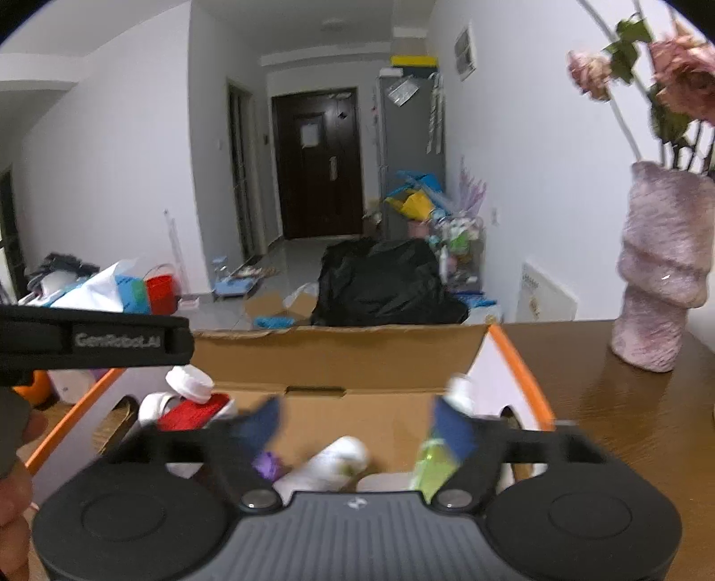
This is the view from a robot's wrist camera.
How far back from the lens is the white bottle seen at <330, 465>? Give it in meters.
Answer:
0.202 m
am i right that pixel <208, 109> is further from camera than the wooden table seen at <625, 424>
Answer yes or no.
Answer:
yes
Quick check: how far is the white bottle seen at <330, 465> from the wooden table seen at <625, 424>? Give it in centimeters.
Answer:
27.3 cm
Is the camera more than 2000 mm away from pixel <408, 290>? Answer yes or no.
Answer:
no
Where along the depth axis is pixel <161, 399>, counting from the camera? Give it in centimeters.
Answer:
24.0 cm
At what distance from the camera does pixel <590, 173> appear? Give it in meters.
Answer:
0.714 m
